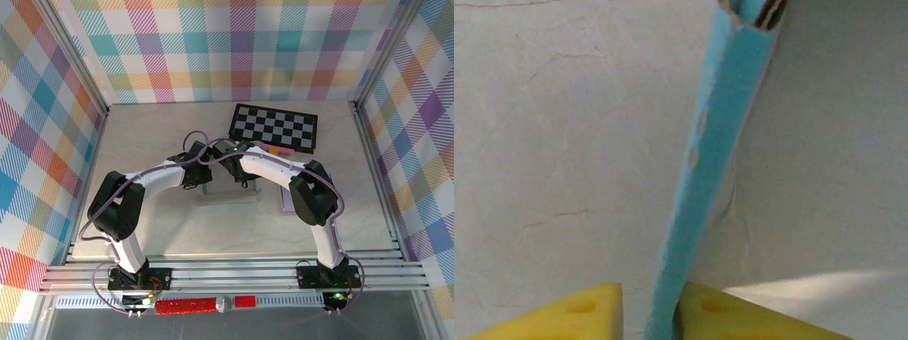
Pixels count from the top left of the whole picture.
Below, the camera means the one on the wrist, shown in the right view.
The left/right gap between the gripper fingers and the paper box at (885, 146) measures 7.0 cm right.
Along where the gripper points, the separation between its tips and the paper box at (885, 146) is 5.0 cm.
